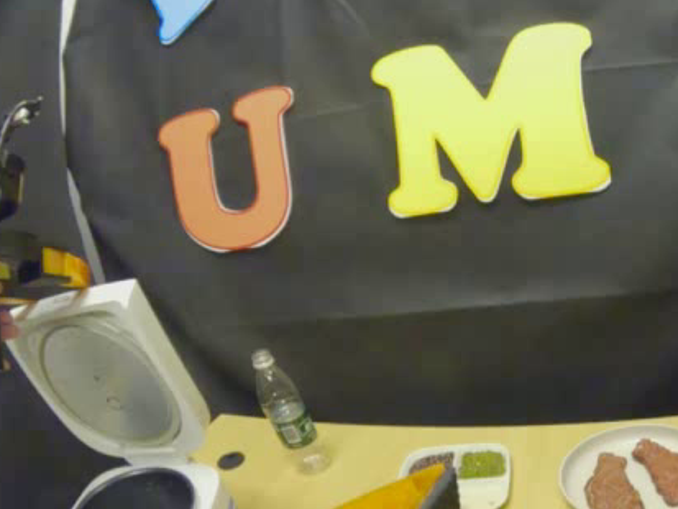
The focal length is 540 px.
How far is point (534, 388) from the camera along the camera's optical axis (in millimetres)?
825

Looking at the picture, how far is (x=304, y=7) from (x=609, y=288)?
0.787m

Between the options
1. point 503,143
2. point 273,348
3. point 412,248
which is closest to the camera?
point 503,143

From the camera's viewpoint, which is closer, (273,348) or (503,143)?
(503,143)

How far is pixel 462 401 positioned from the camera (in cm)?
89.1

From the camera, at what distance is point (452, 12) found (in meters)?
0.795

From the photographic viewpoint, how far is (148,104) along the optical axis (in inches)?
41.33

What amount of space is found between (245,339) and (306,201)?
0.342 m

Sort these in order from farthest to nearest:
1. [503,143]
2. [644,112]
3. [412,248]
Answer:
[412,248], [503,143], [644,112]

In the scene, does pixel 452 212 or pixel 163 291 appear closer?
pixel 452 212

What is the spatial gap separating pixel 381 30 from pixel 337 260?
45.4cm

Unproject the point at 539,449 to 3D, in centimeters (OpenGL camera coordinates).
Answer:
(26.5, -31.8, -67.2)

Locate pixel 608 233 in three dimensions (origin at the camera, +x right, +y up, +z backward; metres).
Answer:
(0.406, 0.038, -0.731)

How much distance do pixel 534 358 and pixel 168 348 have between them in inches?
22.67

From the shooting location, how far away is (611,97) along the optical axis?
0.702 meters

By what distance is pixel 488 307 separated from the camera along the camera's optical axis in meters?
0.836

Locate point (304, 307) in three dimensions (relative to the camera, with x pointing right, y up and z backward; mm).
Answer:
(-68, -109, -994)

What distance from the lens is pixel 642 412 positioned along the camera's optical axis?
745mm

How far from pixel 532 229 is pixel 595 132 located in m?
0.200

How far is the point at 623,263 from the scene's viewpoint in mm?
725

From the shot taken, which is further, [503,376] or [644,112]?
[503,376]

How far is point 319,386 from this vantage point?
1017 millimetres

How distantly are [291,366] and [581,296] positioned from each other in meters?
0.579
